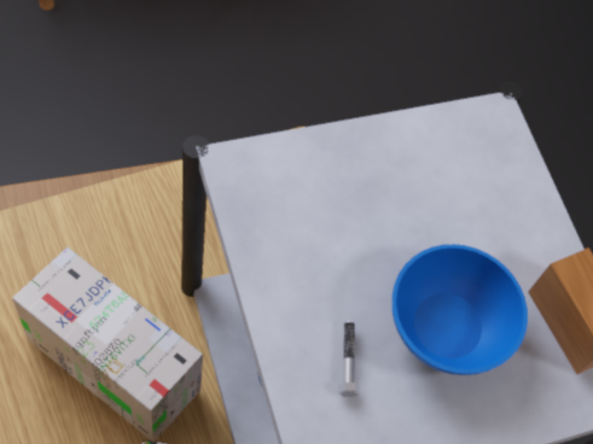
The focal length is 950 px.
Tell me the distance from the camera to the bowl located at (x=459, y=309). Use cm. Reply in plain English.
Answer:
66.7cm or so.
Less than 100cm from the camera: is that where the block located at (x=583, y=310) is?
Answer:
yes
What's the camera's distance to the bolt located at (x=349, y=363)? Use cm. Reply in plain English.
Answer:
I'd say 63.3cm.
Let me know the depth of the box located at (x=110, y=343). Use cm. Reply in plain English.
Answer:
It's about 79.8cm away.
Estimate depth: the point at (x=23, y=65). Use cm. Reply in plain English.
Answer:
It's 188.7cm away.
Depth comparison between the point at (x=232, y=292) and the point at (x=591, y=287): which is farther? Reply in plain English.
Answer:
The point at (x=232, y=292) sits farther back.
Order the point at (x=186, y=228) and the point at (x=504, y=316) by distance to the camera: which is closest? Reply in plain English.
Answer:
Going with the point at (x=504, y=316).
